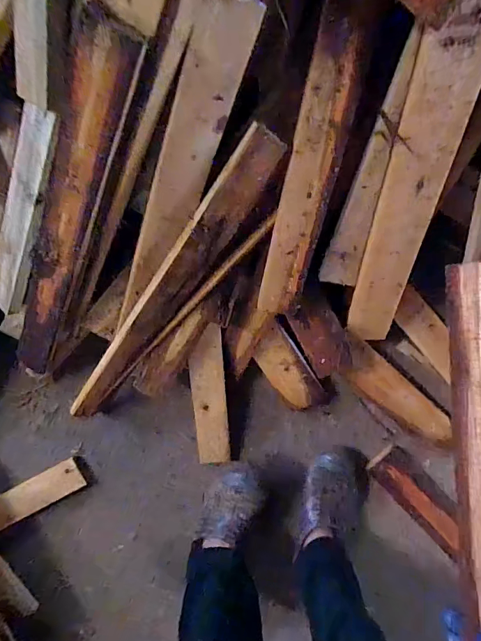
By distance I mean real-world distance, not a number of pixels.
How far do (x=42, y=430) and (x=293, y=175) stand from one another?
1.798 ft

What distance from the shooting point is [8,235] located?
0.47m

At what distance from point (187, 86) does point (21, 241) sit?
0.27m

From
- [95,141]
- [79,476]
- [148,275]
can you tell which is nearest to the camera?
[95,141]

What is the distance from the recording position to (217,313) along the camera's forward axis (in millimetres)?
522

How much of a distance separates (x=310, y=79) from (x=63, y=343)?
1.488 feet

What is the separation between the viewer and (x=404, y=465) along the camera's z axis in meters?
0.63

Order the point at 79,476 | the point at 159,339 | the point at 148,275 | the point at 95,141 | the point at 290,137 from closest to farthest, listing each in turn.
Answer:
the point at 95,141 < the point at 290,137 < the point at 148,275 < the point at 159,339 < the point at 79,476

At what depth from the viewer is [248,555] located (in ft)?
1.85

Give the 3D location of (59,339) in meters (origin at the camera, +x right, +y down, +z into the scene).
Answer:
(-0.255, 0.027, 0.554)

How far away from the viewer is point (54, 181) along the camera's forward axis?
0.39m

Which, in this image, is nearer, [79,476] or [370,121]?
[370,121]

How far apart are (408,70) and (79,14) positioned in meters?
0.28

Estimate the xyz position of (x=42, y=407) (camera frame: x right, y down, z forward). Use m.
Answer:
(-0.314, 0.139, 0.624)

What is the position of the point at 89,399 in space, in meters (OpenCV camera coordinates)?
(-0.222, 0.116, 0.578)

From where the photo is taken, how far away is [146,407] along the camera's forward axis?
0.61m

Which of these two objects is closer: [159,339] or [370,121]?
[370,121]

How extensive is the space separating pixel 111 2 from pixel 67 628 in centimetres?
86.1

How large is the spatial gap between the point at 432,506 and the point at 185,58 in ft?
2.21

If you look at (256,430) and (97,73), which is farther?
(256,430)

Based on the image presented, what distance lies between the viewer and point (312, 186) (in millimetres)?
411

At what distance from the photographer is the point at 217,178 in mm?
395

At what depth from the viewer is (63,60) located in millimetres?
311
